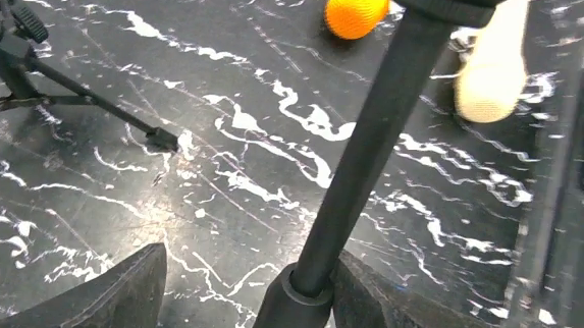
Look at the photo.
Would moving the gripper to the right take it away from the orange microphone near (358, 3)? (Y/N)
N.
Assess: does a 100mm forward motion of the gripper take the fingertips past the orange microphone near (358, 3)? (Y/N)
N.
